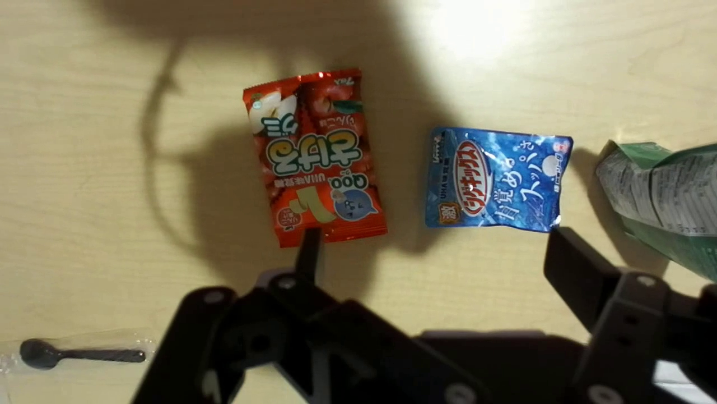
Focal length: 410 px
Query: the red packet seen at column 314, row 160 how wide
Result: About 94 millimeters, judging by the image.
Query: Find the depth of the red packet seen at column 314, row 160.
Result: The red packet seen at column 314, row 160 sits about 345 millimeters away.
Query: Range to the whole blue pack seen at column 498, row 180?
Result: 354 millimeters, roughly.
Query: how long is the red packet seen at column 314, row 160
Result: That's around 145 millimeters.
